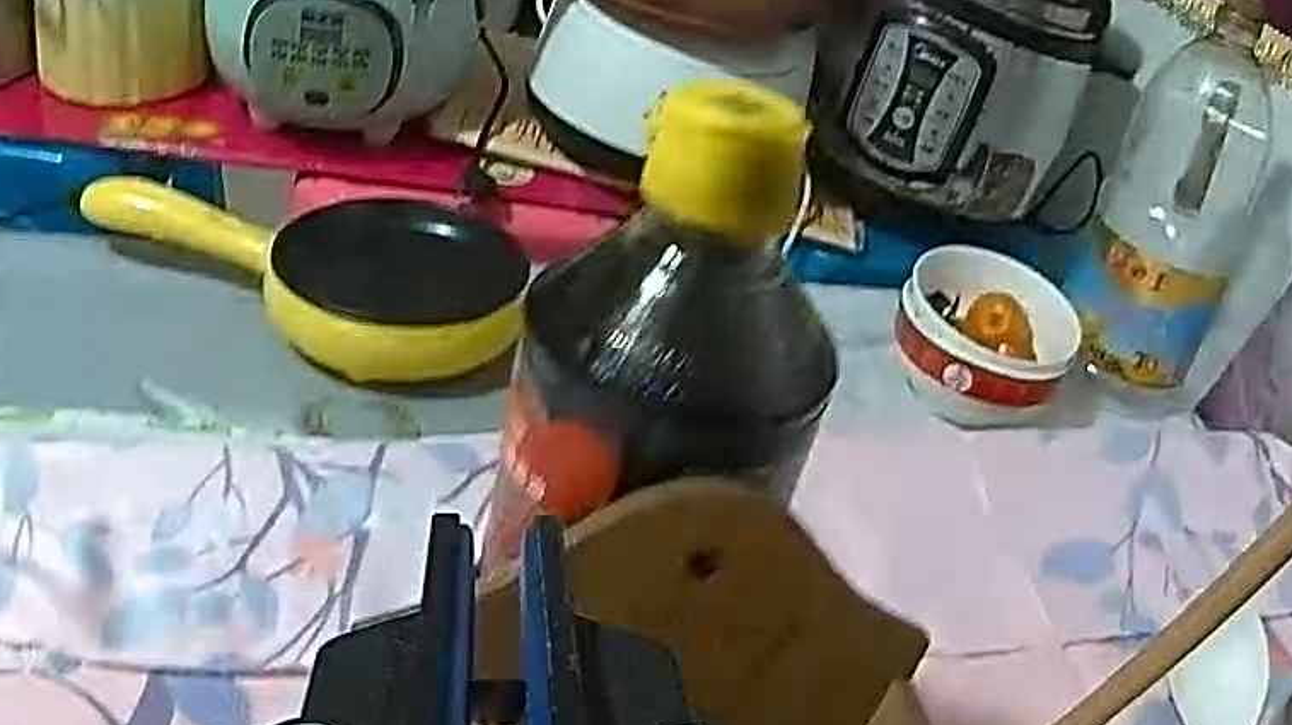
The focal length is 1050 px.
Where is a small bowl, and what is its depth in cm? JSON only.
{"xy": [961, 374], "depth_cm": 56.6}
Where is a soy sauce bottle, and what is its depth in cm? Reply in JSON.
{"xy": [676, 350], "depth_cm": 22.0}
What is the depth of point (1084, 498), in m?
0.51
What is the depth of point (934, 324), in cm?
57.6
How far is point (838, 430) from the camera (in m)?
0.54
